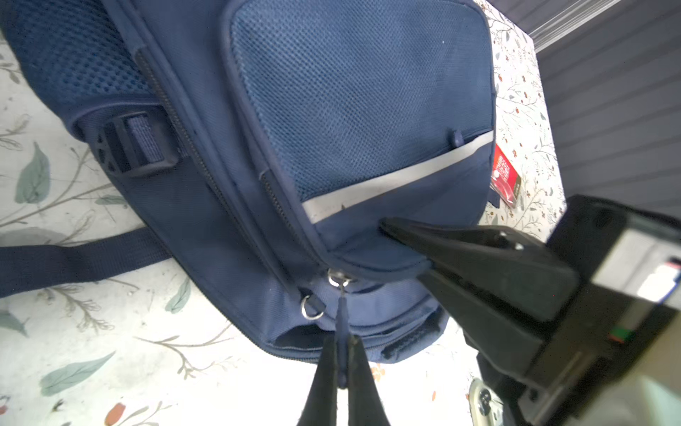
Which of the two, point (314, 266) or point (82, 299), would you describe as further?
point (82, 299)

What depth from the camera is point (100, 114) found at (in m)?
0.121

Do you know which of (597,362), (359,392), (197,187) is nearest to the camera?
(359,392)

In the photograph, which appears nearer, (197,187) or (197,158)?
(197,158)

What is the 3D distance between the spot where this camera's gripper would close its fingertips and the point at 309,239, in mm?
43

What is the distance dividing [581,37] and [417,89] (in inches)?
30.23

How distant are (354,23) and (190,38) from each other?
0.079m

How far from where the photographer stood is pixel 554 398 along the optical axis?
4.03 inches

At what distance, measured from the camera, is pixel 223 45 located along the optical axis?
0.312ft

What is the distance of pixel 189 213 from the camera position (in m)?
0.139

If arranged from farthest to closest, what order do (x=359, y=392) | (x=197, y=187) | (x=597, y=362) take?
(x=197, y=187) → (x=597, y=362) → (x=359, y=392)

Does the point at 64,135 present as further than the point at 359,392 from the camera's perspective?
Yes

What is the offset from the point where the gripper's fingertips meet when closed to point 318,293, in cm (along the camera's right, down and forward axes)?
(-1.1, -1.2, 3.0)

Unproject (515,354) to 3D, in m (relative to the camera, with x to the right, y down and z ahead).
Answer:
(0.075, 0.057, 0.102)

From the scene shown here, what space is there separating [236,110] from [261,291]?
0.295 feet

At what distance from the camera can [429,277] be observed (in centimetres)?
12.0

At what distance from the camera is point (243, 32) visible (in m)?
0.096

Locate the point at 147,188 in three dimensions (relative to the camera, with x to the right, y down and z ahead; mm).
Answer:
(-109, -13, 134)

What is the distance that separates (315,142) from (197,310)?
145 mm

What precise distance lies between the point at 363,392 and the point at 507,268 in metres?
0.077

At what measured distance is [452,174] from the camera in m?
0.171

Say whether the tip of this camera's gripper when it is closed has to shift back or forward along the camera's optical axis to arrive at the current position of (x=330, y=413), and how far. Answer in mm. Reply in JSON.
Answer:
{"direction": "back", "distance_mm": 34}

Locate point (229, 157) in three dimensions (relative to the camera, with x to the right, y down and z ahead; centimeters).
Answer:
(-5.1, -2.4, 10.8)

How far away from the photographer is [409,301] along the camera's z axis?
15.4 cm

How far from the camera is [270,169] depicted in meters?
0.102

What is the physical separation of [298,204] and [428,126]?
109 mm

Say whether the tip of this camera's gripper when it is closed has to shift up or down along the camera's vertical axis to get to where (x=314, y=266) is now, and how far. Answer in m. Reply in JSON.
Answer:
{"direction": "up", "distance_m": 0.026}
